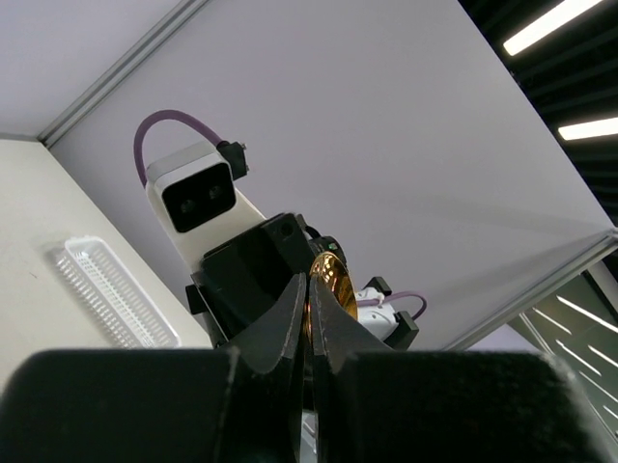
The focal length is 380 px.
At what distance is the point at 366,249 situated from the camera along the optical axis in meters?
0.94

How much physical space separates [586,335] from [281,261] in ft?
12.84

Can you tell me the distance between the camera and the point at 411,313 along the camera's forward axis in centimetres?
95.9

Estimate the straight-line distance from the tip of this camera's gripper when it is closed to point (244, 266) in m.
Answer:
0.08

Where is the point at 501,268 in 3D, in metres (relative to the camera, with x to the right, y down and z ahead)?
(0.473, 0.077, 0.935)

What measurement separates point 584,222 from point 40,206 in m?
1.19

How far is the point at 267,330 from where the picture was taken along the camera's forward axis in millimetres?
89

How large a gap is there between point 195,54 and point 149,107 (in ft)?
0.55

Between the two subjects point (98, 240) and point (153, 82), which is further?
point (153, 82)

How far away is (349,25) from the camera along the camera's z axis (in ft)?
2.79

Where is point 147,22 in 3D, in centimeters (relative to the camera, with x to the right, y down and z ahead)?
(-36.1, -47.3, 82.5)

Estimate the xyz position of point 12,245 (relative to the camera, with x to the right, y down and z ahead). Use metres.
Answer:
(-0.476, 0.013, 0.596)

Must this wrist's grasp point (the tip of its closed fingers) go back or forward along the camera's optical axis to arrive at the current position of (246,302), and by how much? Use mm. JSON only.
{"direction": "forward", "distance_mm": 67}

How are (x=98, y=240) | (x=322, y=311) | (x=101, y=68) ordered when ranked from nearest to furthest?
(x=322, y=311)
(x=98, y=240)
(x=101, y=68)

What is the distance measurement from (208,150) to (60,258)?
576 millimetres

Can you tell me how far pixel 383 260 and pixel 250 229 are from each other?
0.74 metres

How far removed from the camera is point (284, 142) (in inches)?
35.53

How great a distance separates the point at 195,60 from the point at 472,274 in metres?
0.84

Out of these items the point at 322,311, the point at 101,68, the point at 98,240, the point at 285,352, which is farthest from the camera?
the point at 101,68

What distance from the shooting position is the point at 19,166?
2.430 ft

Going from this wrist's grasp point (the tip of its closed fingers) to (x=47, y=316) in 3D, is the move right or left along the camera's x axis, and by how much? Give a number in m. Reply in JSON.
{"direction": "left", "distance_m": 0.396}

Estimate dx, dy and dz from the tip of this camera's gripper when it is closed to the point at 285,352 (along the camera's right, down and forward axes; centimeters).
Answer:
(-0.3, 0.6, -7.5)

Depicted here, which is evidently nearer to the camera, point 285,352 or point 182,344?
point 285,352

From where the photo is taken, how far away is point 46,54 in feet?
2.27

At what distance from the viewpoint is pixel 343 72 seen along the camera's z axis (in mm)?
870

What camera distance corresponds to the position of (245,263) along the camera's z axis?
0.732ft

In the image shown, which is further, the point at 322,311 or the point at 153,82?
the point at 153,82
